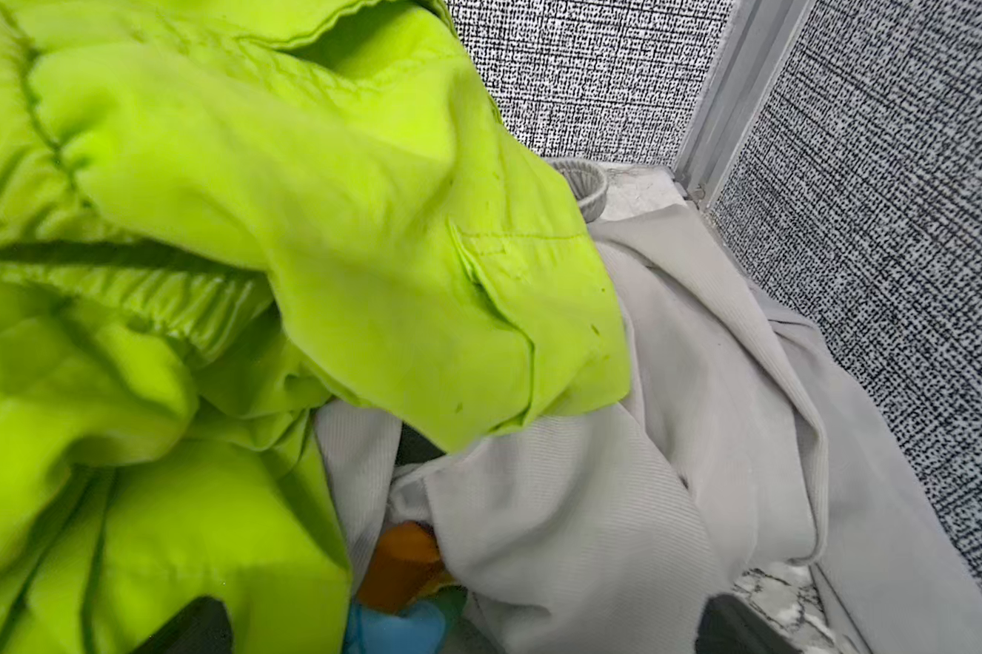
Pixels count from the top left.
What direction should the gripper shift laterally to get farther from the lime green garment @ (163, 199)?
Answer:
right
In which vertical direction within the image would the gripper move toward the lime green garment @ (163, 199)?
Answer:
up
